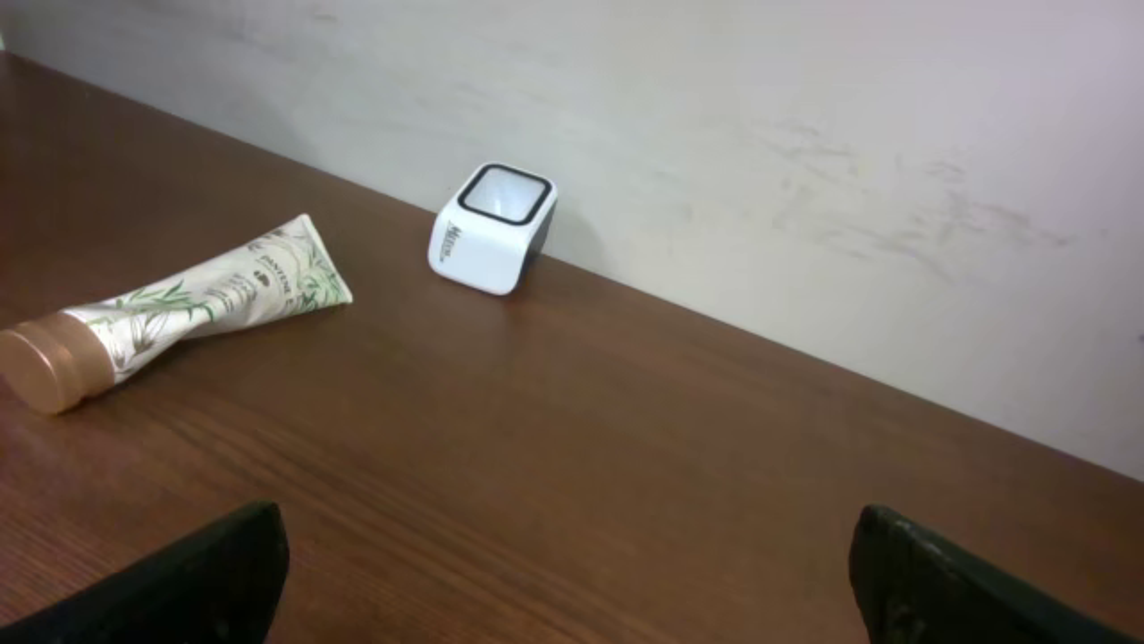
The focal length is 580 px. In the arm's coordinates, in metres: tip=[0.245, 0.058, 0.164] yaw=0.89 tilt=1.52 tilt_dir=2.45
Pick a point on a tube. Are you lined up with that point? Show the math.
Tube: pixel (74, 351)
Spot straight below the gripper: below the image
Offset right in the image ≈ -0.228 m
Offset up in the image ≈ 0.182 m
Image right, in the arm's axes = (cos(yaw), sin(yaw)) = (cos(0.89), sin(0.89)) = (0.629, 0.777)
Image up, in the arm's axes = (-sin(yaw), cos(yaw)) = (-0.777, 0.629)
Move = offset right * image right + offset up * image up = -0.228 * (0.629, 0.777) + 0.182 * (-0.777, 0.629) = (-0.285, -0.063) m
Goal = tip + move = (0.245, 0.058) + (-0.285, -0.063) = (-0.040, -0.005) m
Length of the move = sqrt((-0.285)^2 + (-0.063)^2) = 0.292 m
Lined up (within 0.02 m)? 0.292 >= 0.02, so no
